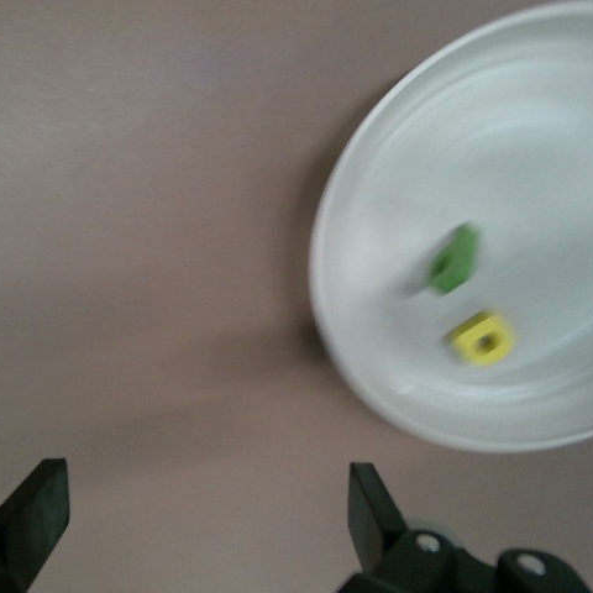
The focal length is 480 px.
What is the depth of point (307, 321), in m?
0.252
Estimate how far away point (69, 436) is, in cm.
28.4
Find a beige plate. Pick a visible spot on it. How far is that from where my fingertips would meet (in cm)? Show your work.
Where the fingertips would meet: at (212, 472), depth ≈ 16.4 cm
Beige plate: at (538, 408), depth ≈ 24.7 cm
Forward = object depth - fingertip depth = 24.7 - 16.4 = 8.3 cm
Right of the fingertips ≈ 16.4 cm
Down from the fingertips ≈ -0.2 cm
Straight-line distance = √(forward² + right² + down²) = √(8.3² + 16.4² + (-0.2)²) = 18.4 cm
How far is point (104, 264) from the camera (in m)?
0.248
